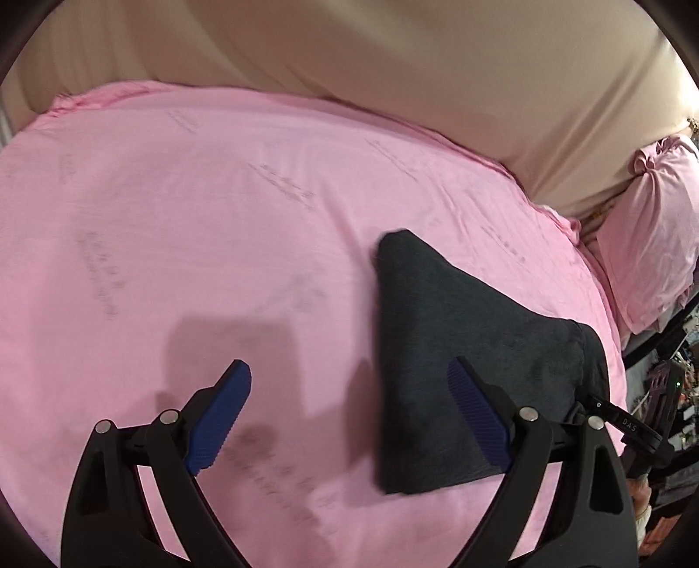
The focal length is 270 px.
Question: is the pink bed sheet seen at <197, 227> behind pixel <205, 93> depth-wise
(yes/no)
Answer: No.

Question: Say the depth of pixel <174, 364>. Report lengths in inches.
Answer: 5.9 inches.

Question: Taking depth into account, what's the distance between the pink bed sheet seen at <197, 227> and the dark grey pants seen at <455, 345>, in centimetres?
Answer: 24.7 centimetres.

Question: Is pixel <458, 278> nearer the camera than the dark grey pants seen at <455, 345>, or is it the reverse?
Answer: The dark grey pants seen at <455, 345>.

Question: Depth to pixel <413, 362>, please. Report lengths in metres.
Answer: 0.188 metres.

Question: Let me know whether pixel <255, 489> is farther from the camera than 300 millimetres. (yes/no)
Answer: No.

